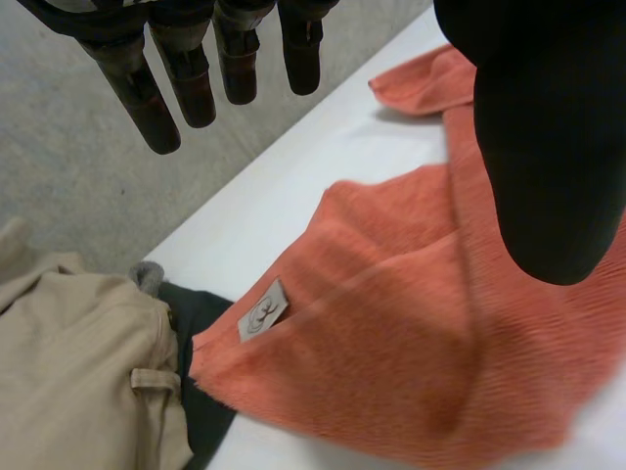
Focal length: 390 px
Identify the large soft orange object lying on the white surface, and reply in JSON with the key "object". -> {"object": "towel"}
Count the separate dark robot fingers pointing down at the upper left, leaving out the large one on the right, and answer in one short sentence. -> There are four dark robot fingers at the upper left.
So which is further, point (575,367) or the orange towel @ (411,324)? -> the orange towel @ (411,324)
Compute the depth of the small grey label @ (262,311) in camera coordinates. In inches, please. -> 11.1 inches
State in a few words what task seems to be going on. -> handling or folding a towel
